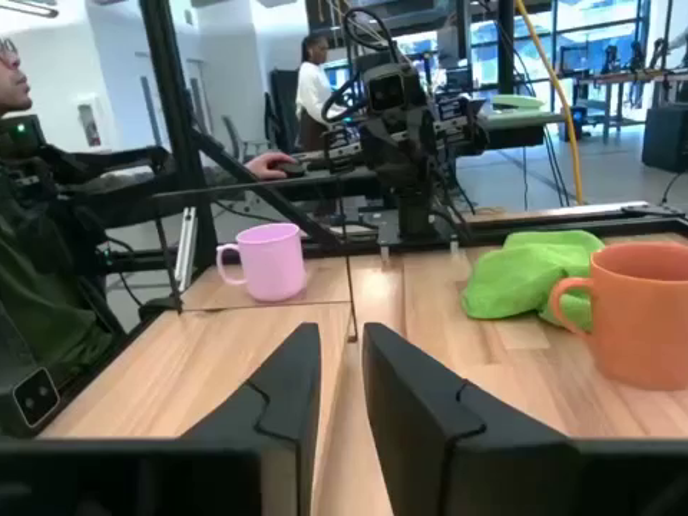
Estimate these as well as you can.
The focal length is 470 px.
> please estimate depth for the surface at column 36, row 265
Maybe 74.2 cm.
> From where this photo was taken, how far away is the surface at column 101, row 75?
457.5 cm or so.
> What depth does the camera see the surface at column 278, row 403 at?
Close to 6.7 cm.
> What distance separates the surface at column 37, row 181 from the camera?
The camera is 75.5 cm from the surface at column 37, row 181.
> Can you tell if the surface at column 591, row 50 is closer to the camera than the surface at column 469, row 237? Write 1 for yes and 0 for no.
0
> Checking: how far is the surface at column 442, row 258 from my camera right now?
About 71.4 cm from the camera.
